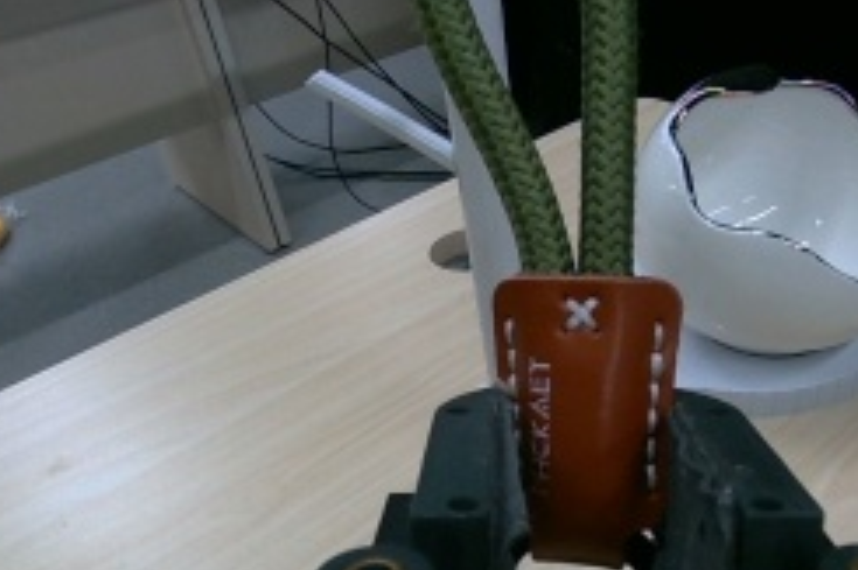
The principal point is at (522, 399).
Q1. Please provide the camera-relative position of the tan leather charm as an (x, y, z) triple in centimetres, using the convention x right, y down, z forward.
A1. (0.7, -0.8, 8.8)

